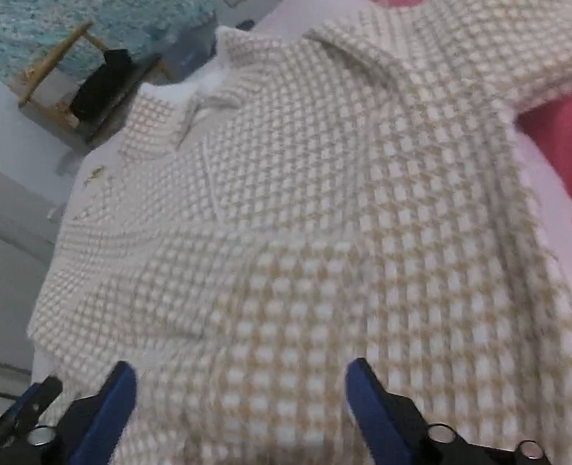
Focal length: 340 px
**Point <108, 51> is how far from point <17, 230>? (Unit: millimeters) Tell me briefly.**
From point <17, 230> to point <108, 51> it is 949 mm.

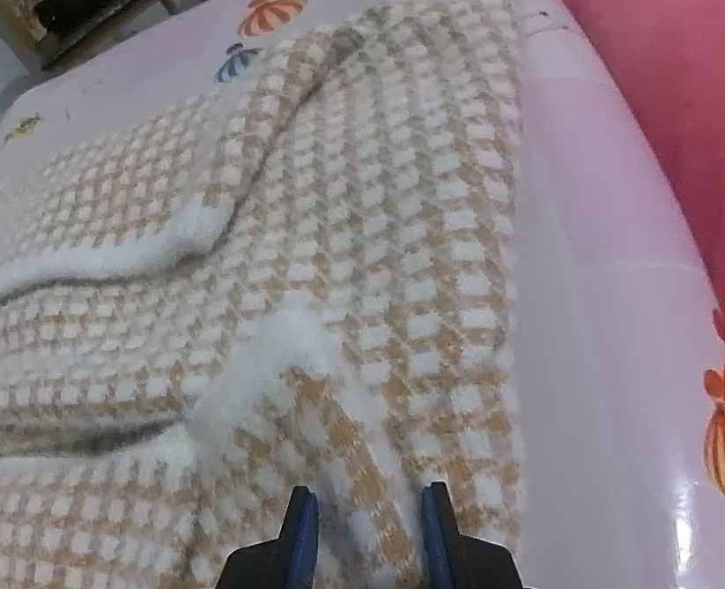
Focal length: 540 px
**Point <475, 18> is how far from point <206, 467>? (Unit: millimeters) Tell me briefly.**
From point <206, 467> to point <475, 18> it is 182 mm.

